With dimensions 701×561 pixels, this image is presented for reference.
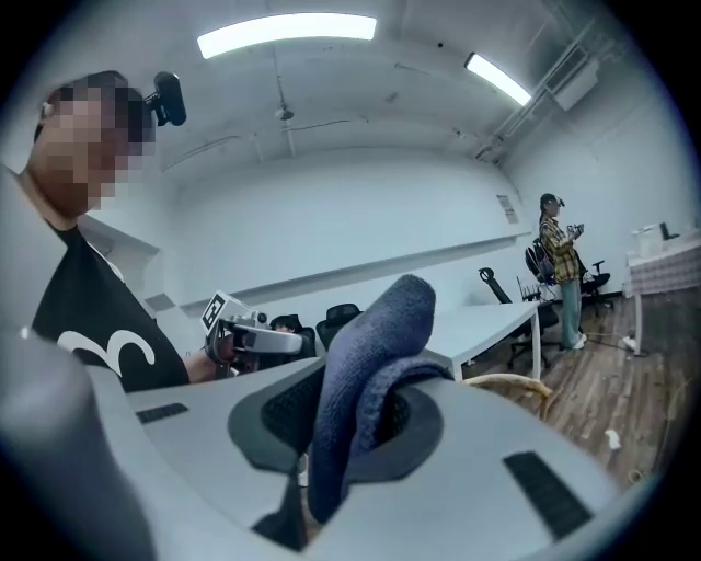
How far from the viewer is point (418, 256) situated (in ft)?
5.916

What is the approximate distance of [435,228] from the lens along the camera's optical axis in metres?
1.778

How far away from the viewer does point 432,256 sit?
1848 mm

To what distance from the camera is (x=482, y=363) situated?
1513mm

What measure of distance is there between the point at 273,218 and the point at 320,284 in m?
0.858

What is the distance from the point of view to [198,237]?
1512 mm

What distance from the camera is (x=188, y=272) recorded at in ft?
4.740

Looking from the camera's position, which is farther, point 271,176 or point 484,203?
point 484,203

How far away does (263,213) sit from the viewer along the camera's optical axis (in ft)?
5.301

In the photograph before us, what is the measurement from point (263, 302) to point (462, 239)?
2.463 meters

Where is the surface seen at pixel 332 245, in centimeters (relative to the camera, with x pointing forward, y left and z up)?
(162.2, 9.2, 34.4)

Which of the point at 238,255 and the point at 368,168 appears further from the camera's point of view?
the point at 368,168

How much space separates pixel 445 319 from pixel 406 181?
1.710 m

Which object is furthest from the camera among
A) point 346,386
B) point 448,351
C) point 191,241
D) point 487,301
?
point 487,301

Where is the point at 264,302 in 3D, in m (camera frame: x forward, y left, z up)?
(1.592, 0.784, -0.228)

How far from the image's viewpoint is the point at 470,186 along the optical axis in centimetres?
198.7

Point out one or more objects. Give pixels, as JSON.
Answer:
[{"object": "cloth", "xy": [370, 361]}]

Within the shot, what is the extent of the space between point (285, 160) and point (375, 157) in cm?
116.4
